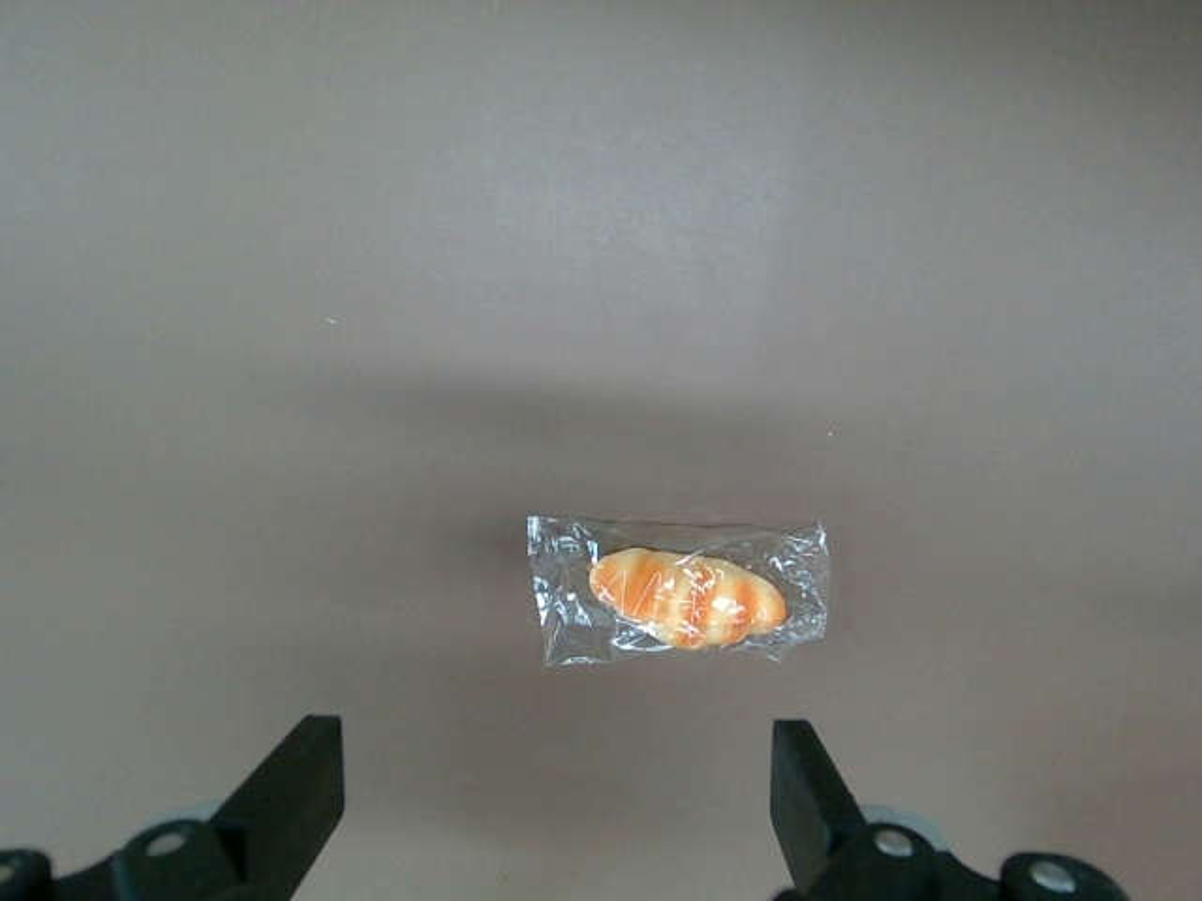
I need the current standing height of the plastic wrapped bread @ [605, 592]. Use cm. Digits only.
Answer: 3.6
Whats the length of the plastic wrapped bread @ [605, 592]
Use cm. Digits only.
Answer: 19.9
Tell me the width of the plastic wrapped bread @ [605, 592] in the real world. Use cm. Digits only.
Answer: 8.1
